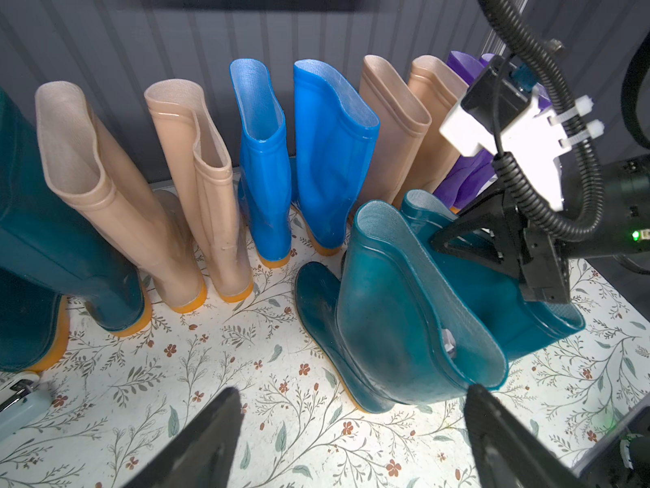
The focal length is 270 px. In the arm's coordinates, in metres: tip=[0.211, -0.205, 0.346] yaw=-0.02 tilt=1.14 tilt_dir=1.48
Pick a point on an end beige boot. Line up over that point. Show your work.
End beige boot: pixel (436, 85)
Going straight down, the gripper lands at: (314, 452)
Error right in the picture ~ 0.142 m
Error up in the picture ~ 0.411 m
Picture right, in the arm's axes = (cos(yaw), sin(yaw)) = (cos(-0.02), sin(-0.02)) = (1.000, -0.020)
Picture up, in the arm's axes = (-sin(yaw), cos(yaw)) = (0.020, 1.000)
Move = error right * picture right + error up * picture up = 0.142 * (1.000, -0.020) + 0.411 * (0.020, 1.000) = (0.150, 0.408) m
Target = tip + move = (0.211, -0.205) + (0.150, 0.408) = (0.361, 0.203) m
Distance to move = sqrt(0.150**2 + 0.408**2) = 0.435 m
Lined up before moving (within 0.02 m)? 0.435 >= 0.02, so no
